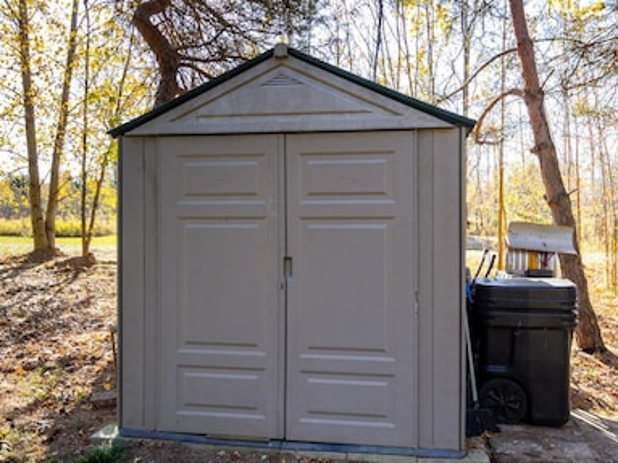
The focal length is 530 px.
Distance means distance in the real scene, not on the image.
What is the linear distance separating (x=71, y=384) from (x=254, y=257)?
2564 millimetres

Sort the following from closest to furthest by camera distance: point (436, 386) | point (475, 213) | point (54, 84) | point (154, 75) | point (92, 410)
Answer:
1. point (436, 386)
2. point (92, 410)
3. point (154, 75)
4. point (54, 84)
5. point (475, 213)

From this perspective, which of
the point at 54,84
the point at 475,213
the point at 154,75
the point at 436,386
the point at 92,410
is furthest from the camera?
the point at 475,213

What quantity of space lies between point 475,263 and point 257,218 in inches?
360

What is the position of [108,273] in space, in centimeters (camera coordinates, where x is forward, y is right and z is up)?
(1106, -412, -86)

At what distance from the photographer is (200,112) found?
3433mm

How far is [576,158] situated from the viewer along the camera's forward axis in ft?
46.1

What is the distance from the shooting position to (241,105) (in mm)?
3395

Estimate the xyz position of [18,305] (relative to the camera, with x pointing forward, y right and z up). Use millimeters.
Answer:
(7645, -4118, -1049)

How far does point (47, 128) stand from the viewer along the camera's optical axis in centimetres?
1168

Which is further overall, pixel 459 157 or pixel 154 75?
pixel 154 75

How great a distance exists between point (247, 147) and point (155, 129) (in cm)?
62

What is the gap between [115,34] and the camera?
9723 millimetres

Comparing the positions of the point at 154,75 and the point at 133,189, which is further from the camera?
the point at 154,75

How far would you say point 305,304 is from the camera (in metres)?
3.32

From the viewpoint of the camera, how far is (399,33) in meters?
11.7

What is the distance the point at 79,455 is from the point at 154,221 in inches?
60.3

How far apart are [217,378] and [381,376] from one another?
104 centimetres

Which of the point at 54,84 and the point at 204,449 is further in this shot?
the point at 54,84

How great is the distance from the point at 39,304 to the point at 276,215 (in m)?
5.97

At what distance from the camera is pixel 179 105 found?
3.45 m

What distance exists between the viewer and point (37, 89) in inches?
436

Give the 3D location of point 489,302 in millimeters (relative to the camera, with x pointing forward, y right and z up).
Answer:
(3572, 1219, -476)
